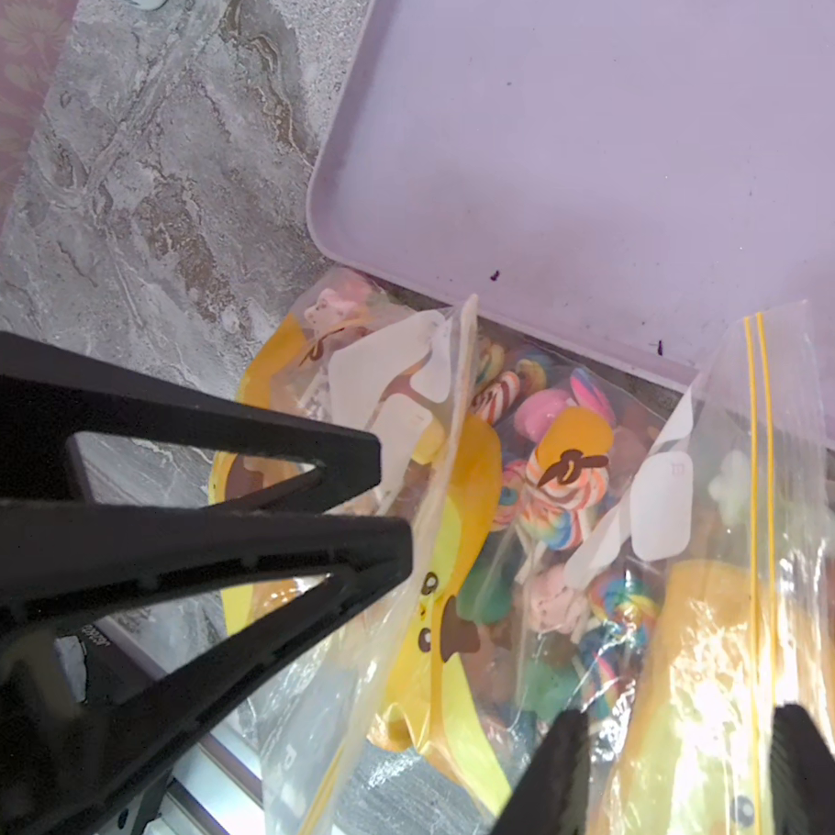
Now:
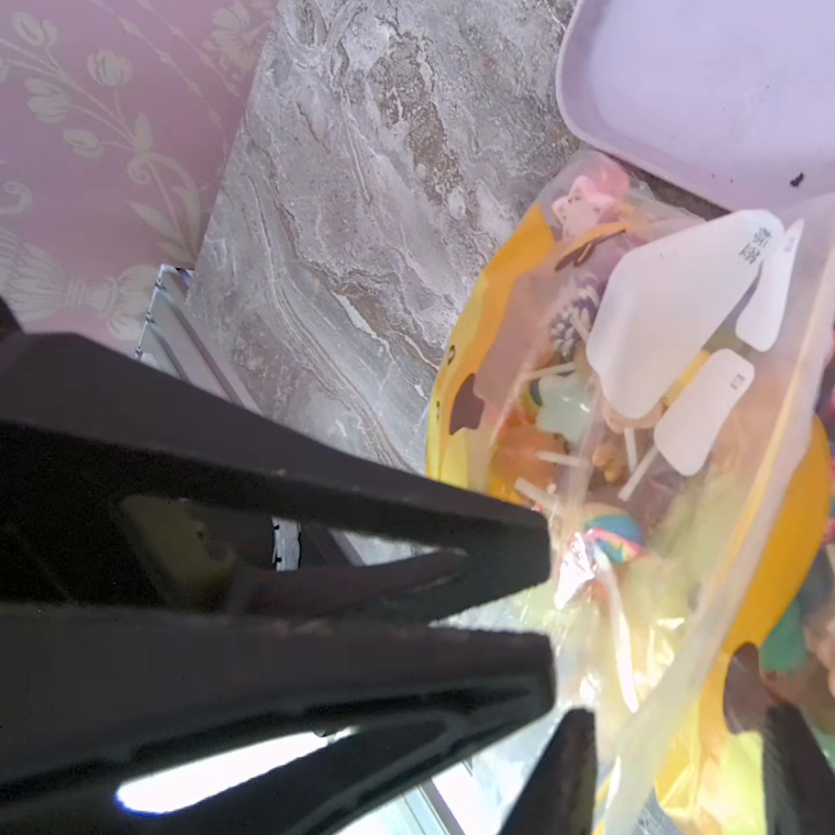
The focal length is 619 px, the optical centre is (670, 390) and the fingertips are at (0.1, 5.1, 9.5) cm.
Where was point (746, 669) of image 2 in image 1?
[450, 613]
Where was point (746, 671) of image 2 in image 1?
[450, 615]
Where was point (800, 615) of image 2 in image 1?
[503, 579]
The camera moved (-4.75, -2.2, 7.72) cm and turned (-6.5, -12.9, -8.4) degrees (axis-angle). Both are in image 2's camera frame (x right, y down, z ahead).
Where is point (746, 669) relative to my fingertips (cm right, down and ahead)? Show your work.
In image 1: (450, 613)
Lens distortion: small
With the camera's turn undone = (450, 613) rotated by (6.5, 12.9, 8.4) degrees = (579, 505)
Shift in x = 579 - 746 = -167 px
Pixels from centre = 579 - 670 = -91 px
Depth = (focal length * move right - pixels from centre * move ahead) / shift = (619 * (-4.75) - (-91) * 7.72) / (-167) = (-2940.25 - (-702.52)) / (-167) = -2237.73 / (-167) = 13.4 cm
Right of the camera: about 1.7 cm
Down from the camera: about 5.6 cm
From the fingertips = (right, down, depth) - fingertips = (1.7, 5.6, 13.4) - (0.1, 5.1, 9.5) = (1.6, 0.5, 3.9) cm
Would closing now pinch that exact spot? no
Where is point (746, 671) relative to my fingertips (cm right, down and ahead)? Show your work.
In image 1: (450, 615)
Lens distortion: small
With the camera's turn undone = (450, 615) rotated by (6.5, 12.9, 8.4) degrees = (579, 507)
Shift in x = 579 - 746 = -167 px
Pixels from centre = 579 - 670 = -91 px
Depth = (focal length * move right - pixels from centre * move ahead) / shift = (619 * (-4.75) - (-91) * 7.72) / (-167) = (-2940.25 - (-702.52)) / (-167) = -2237.73 / (-167) = 13.4 cm
Right of the camera: about 1.7 cm
Down from the camera: about 5.7 cm
From the fingertips = (right, down, depth) - fingertips = (1.7, 5.7, 13.4) - (0.1, 5.1, 9.5) = (1.6, 0.6, 3.9) cm
Would closing now pinch that exact spot? no
